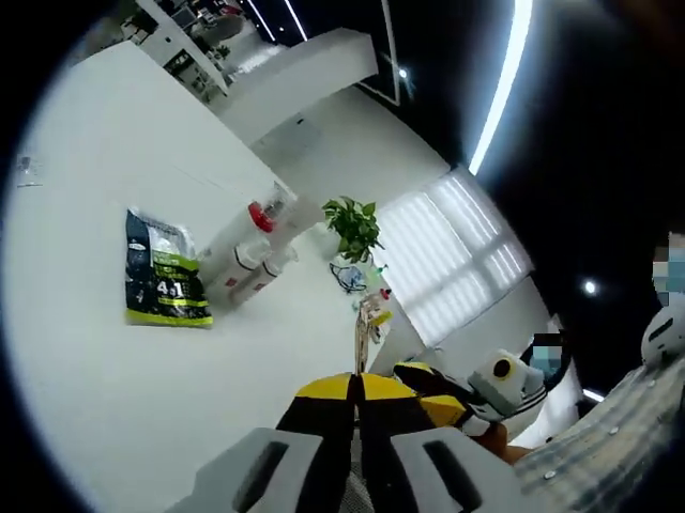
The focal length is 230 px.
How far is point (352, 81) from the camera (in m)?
2.258
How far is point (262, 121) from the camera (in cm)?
221.8
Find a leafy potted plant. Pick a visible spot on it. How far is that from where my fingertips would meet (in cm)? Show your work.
Where the fingertips would meet: pixel (348, 358), depth ≈ 12.4 cm
Leafy potted plant: pixel (350, 218), depth ≈ 110.2 cm
Ahead = object depth − fingertip depth = 110.2 − 12.4 = 97.8 cm
Right of the fingertips ≈ -1.1 cm
Down from the fingertips ≈ -31.0 cm
Straight-line distance = √(ahead² + right² + down²) = √(97.8² + (-1.1)² + (-31.0)²) = 102.6 cm
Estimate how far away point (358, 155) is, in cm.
285.2
